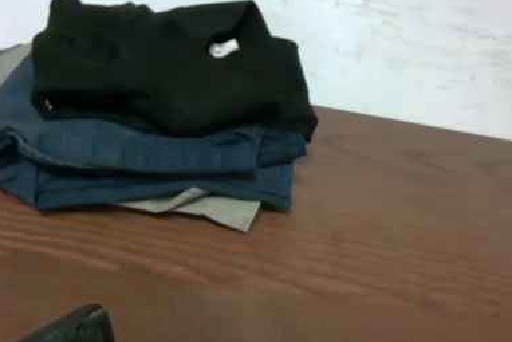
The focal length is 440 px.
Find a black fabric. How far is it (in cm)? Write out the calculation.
Position in the image: (128, 70)
Opposite edges: (33, 63), (301, 71)
Span in the image = sqrt((301 - 33)^2 + (71 - 63)^2) = 268 px
Actual span ≈ 22.3 cm
Distance from the camera = focal length * actual span / span in the image = 440 * 22.3 / 268 = 36.6 cm
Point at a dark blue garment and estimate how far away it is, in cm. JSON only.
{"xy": [71, 162], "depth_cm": 30.8}
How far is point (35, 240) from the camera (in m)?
0.312
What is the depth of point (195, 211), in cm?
35.6
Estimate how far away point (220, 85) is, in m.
0.365
